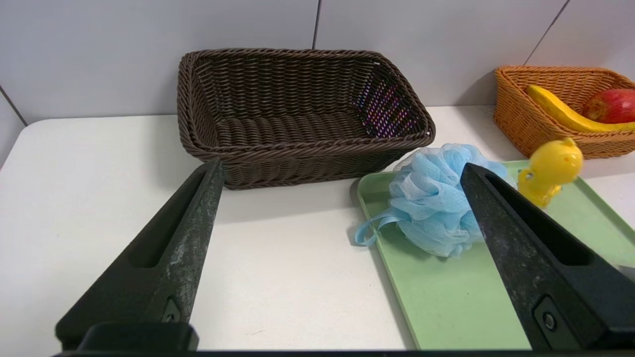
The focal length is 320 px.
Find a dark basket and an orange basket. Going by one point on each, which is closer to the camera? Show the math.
Dark basket: at (297, 148), depth ≈ 33.1 cm
Orange basket: at (526, 119), depth ≈ 51.0 cm
Compare the depths: 33.1 < 51.0
Closer: dark basket
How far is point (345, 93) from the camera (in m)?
0.514
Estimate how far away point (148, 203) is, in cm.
38.0
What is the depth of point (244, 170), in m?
0.360
